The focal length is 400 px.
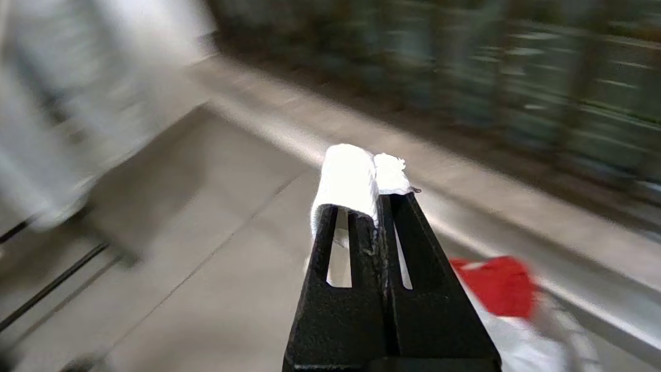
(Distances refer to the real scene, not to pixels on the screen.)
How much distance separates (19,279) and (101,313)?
1.313 feet

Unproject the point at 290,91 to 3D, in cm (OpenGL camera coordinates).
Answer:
(-12.2, 28.7, -121.9)

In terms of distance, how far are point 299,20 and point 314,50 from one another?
8.4 cm

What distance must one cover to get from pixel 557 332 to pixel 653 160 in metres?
0.317

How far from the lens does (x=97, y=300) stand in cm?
124.0

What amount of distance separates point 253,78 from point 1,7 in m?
0.702

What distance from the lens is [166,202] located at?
143.5 centimetres

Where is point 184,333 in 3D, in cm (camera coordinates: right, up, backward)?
(-40.1, -40.3, -110.7)

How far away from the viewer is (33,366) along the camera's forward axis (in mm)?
1152

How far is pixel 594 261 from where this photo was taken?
28.06 inches

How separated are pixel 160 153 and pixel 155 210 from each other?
0.934 ft

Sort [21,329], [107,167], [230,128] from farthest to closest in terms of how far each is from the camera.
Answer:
[230,128] → [21,329] → [107,167]

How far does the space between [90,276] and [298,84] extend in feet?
2.991

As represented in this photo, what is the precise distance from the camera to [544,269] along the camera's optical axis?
0.875m

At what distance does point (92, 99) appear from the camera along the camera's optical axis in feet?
2.827

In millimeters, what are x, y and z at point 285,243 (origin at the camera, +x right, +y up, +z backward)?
(-135, -173, -1213)

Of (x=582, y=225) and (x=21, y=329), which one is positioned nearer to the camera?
(x=582, y=225)

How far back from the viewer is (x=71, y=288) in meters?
1.296

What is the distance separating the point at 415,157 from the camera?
0.948m

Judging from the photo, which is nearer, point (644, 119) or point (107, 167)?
point (644, 119)

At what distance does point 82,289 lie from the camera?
1286mm

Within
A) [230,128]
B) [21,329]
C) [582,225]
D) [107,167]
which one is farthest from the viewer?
[230,128]

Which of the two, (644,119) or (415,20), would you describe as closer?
(644,119)
